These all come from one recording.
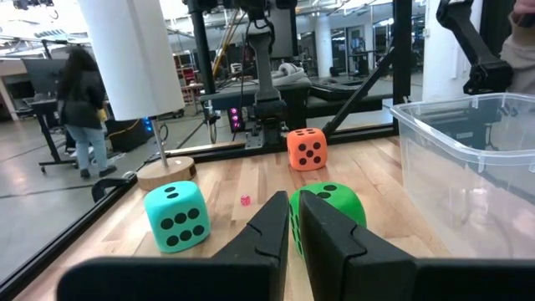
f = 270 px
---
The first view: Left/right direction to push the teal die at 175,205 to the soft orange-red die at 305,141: right.
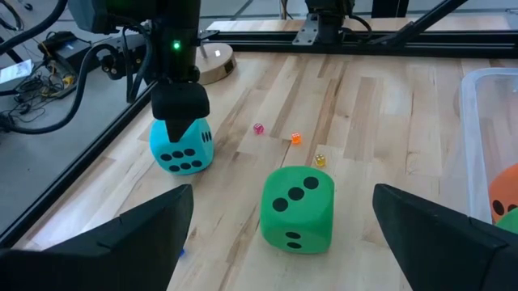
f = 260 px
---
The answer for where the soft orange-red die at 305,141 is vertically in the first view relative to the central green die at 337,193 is up.
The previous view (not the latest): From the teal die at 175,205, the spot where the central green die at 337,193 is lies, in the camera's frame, 214 mm right, 23 mm up and 41 mm back.
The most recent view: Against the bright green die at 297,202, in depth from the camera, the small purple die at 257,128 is farther.
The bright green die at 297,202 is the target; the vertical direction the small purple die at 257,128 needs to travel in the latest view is down.
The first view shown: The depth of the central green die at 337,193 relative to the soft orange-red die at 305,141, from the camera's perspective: closer.
